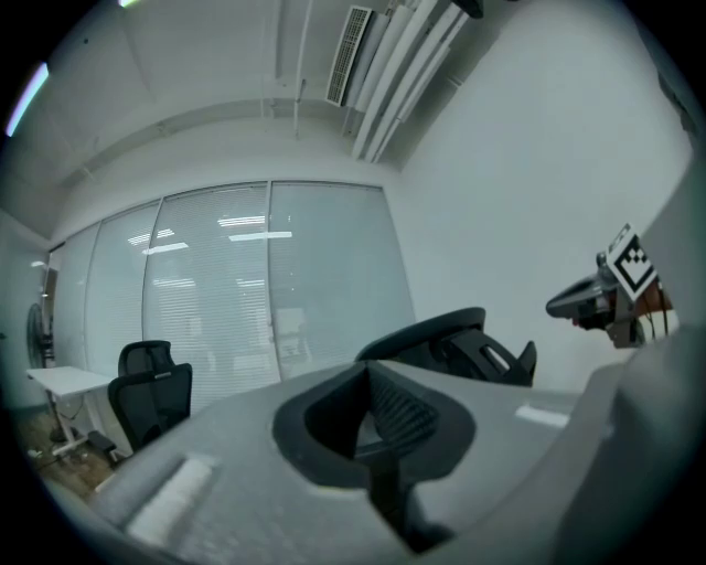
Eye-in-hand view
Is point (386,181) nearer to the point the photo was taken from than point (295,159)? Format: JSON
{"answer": false}
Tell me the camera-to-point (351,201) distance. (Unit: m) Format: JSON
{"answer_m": 1.36}
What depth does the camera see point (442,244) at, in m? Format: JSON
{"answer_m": 1.24}
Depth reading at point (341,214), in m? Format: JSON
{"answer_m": 1.30}
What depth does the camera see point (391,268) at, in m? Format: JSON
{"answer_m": 1.32}
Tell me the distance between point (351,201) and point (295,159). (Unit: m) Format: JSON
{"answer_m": 0.68}
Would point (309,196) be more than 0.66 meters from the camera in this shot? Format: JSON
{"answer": true}
